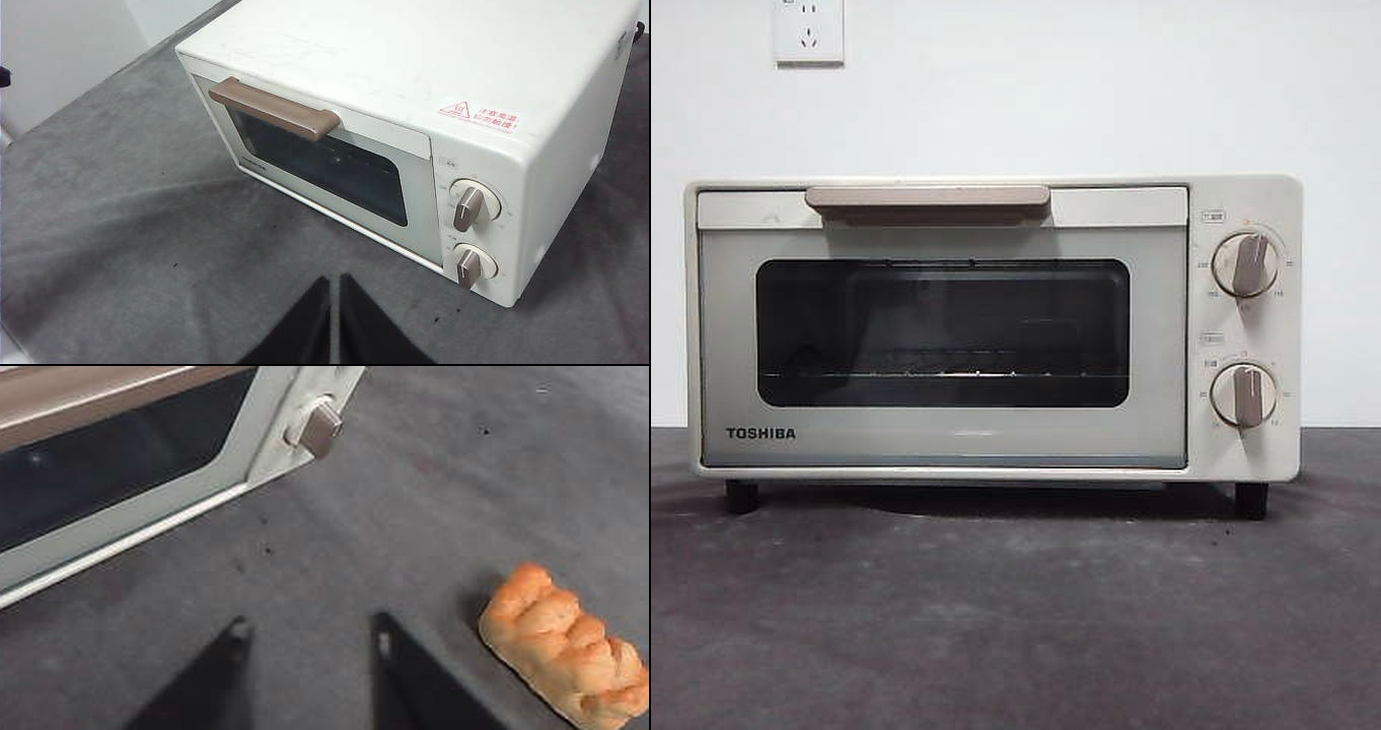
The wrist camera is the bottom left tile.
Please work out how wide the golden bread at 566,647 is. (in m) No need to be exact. 0.06 m
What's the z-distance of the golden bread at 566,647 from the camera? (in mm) 485 mm
